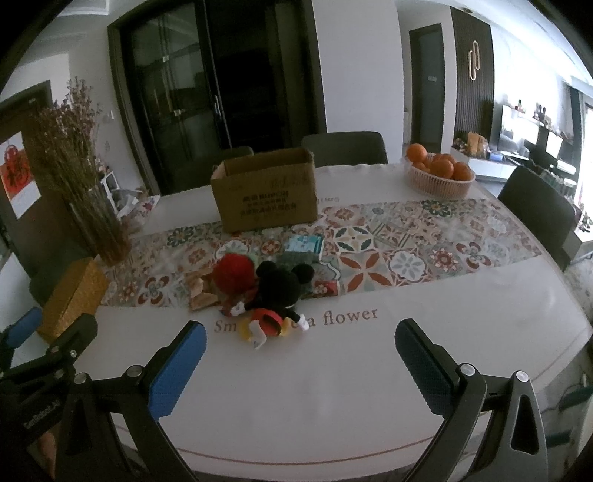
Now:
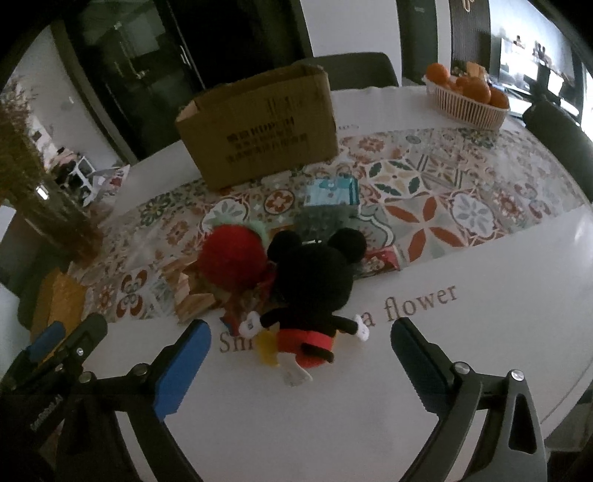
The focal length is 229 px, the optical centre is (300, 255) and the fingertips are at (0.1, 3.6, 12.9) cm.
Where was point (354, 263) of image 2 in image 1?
[304, 283]
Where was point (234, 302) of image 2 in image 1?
[230, 301]
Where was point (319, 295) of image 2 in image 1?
[279, 294]
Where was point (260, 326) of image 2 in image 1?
[243, 309]
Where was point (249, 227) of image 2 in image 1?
[248, 257]
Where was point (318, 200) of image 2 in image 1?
[294, 248]
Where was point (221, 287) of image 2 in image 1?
[223, 291]
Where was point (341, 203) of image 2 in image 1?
[308, 251]
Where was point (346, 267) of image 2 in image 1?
[299, 285]
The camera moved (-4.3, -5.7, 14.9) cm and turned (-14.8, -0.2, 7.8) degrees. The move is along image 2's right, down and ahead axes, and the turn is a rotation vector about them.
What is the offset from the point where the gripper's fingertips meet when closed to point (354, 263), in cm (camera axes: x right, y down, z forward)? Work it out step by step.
Match in image 1: (304, 283)
Lens distortion: small
Corrected for the turn = (304, 283) rotated by (14.8, 0.2, -7.8) degrees = (305, 223)
Disparity in x = 305 - 354 = -49 px
Pixels from centre = 305 - 300 = 5 px
Depth = (focal length * move right - pixels from centre * move ahead) / disparity = (229 * (-4.3) - 5 * 14.9) / (-49) = (-984.7 - 74.5) / (-49) = -1059.2 / (-49) = 21.6 cm
Right of the camera = (x - centre x) * depth / focal length = (354 - 300) * 21.6 / 229 = 5.1 cm
Down from the camera = (y - centre y) * depth / focal length = (263 - 255) * 21.6 / 229 = 0.8 cm
From the fingertips = (right, down, depth) - fingertips = (5.1, 0.8, 21.6) - (0.1, 3.6, 12.9) = (5.0, -2.8, 8.7) cm
Is that point where the fingertips would close? no
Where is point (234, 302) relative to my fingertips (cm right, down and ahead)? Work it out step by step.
Match in image 1: (230, 301)
Lens distortion: small
Corrected for the turn = (230, 301) rotated by (14.8, 0.2, -7.8) degrees = (235, 250)
Disparity in y = 250 - 302 = -52 px
Pixels from centre = 250 - 255 = -5 px
Depth = (focal length * move down - pixels from centre * move ahead) / disparity = (229 * (-5.7) - (-5) * 14.9) / (-52) = (-1305.3 - (-74.5)) / (-52) = -1230.8 / (-52) = 23.7 cm
Right of the camera ~ -7.1 cm
Down from the camera ~ 5.1 cm
From the fingertips = (right, down, depth) - fingertips = (-7.1, 5.1, 23.7) - (0.1, 3.6, 12.9) = (-7.2, 1.5, 10.8) cm
Is that point where the fingertips would close? no
